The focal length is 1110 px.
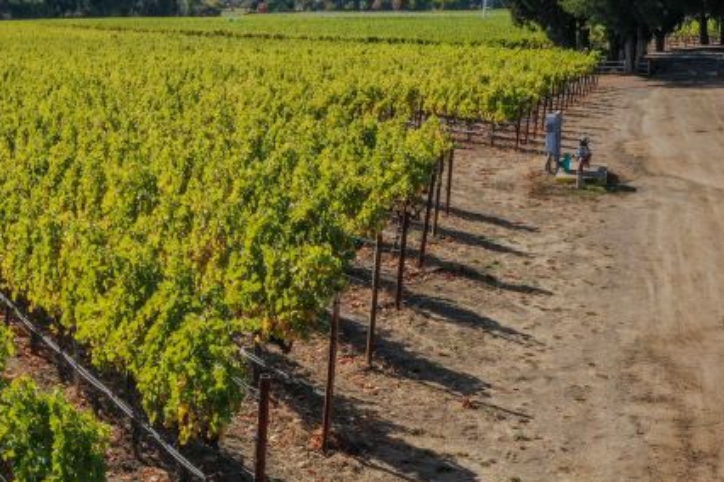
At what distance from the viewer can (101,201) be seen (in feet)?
72.4

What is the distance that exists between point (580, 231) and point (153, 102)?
1659cm

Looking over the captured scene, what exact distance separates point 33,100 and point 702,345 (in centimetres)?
2618

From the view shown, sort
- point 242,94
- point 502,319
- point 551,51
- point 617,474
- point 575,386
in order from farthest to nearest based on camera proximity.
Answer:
1. point 551,51
2. point 242,94
3. point 502,319
4. point 575,386
5. point 617,474

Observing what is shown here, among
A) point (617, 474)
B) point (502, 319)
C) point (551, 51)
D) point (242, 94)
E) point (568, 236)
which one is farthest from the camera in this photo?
point (551, 51)

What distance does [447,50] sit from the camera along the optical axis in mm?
65939

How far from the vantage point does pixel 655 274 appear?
23.4m

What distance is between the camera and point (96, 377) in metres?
15.3

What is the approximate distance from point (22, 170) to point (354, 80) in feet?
75.4

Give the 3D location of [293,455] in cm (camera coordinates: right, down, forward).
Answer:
(-86, 269, 1372)

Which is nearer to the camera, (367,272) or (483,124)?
(367,272)

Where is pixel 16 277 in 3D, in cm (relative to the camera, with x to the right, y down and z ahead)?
(-540, 55, 1677)

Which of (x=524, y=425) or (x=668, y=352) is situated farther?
(x=668, y=352)

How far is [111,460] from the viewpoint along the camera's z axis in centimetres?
1347

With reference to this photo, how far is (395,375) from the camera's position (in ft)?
55.1

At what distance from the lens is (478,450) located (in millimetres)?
14220

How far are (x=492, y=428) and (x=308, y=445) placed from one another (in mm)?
2558

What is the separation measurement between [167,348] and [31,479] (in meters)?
3.58

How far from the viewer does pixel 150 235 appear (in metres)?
18.6

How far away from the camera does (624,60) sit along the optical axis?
253 ft

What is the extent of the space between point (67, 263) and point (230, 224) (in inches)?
130

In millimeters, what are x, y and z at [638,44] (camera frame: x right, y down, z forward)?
(17129, -12273, 74546)

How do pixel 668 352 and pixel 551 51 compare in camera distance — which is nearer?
pixel 668 352
